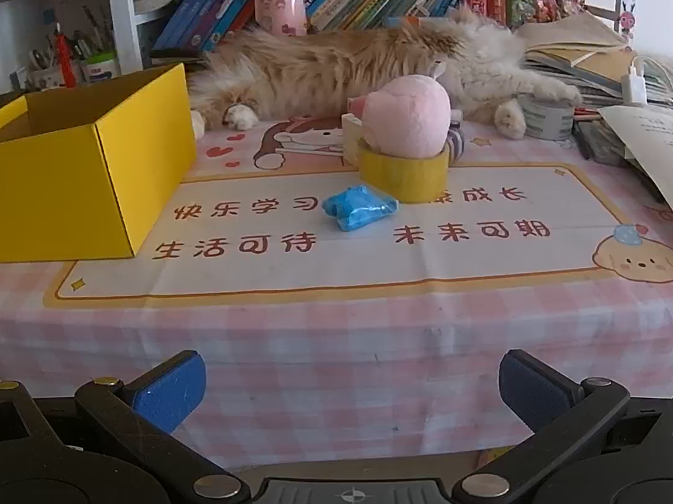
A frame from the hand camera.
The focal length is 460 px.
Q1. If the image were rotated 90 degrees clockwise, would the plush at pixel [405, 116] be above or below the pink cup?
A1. Below.

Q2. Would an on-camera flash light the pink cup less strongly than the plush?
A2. Yes.

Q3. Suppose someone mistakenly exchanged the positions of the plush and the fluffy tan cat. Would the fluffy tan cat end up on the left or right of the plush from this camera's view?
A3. Right.

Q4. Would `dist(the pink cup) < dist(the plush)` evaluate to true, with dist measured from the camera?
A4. No.

